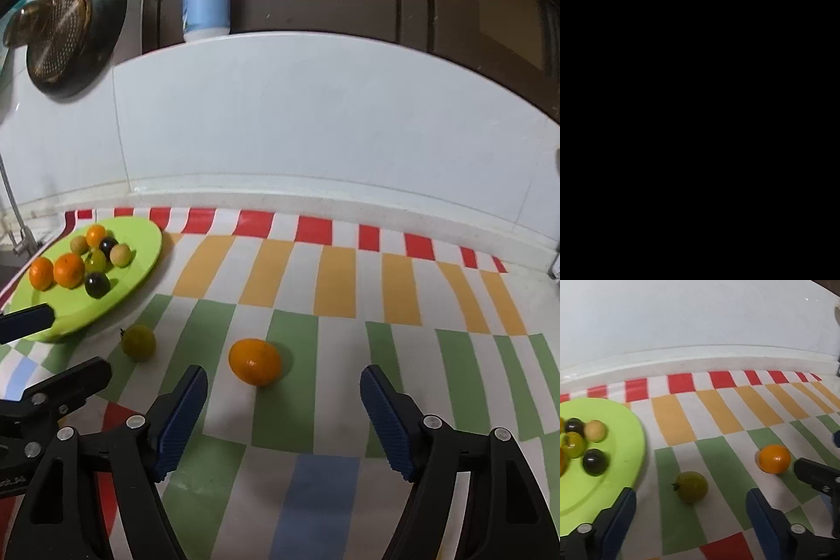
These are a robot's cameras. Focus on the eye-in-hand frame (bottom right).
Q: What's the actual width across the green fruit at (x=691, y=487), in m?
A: The real width of the green fruit at (x=691, y=487) is roughly 0.028 metres.
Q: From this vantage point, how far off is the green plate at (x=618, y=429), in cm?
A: The estimated depth of the green plate at (x=618, y=429) from the camera is 21.4 centimetres.
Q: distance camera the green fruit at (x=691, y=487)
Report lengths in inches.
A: The z-distance from the camera to the green fruit at (x=691, y=487) is 6.1 inches.
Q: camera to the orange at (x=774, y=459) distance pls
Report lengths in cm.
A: The orange at (x=774, y=459) sits 17.7 centimetres from the camera.
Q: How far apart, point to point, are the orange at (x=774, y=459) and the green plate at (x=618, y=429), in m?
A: The segment joining the orange at (x=774, y=459) and the green plate at (x=618, y=429) has a length of 0.175 metres.
